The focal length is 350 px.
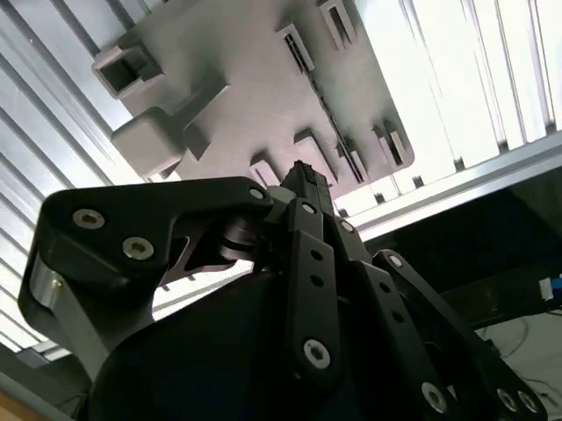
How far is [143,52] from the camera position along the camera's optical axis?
0.905ft

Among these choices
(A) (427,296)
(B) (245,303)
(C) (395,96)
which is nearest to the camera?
(B) (245,303)

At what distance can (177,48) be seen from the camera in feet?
0.919

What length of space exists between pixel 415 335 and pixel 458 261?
3.718 feet

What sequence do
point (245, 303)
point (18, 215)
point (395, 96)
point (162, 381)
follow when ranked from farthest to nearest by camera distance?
point (18, 215)
point (395, 96)
point (245, 303)
point (162, 381)

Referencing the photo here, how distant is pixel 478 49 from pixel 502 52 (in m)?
0.020

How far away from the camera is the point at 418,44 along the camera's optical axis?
0.274 m

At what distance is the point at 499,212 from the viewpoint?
3.766 ft

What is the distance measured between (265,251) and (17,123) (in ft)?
1.111

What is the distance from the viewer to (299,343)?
66mm

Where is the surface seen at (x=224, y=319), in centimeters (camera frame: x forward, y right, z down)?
(7.3, -1.2, 2.3)

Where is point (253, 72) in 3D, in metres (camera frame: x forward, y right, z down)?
(0.286, -0.022, -0.112)

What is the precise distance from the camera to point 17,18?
0.922 feet

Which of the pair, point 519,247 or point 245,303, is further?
point 519,247

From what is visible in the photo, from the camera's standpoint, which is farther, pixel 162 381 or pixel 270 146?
pixel 270 146

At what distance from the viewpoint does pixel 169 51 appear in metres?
0.282

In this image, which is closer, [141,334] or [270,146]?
[141,334]

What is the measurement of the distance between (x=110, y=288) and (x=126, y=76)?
0.254m

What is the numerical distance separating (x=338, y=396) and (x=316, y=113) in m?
0.263

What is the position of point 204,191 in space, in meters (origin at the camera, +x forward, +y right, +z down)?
(0.106, -0.023, -0.005)

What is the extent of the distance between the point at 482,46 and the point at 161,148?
25.9 cm

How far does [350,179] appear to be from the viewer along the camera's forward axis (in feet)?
1.084

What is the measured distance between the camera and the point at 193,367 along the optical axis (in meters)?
0.061
